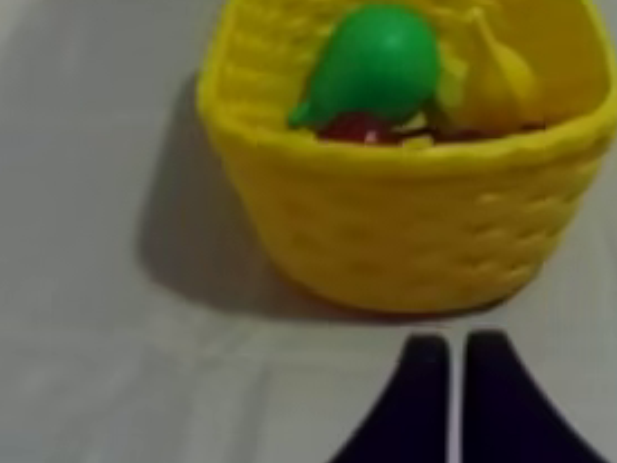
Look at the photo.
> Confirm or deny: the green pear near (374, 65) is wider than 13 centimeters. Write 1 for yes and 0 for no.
0
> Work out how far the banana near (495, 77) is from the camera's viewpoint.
About 47.3 centimeters from the camera.
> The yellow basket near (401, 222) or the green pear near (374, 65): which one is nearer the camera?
The closer one is the yellow basket.
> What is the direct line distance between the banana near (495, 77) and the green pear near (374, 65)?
It comes to 6.6 centimeters.
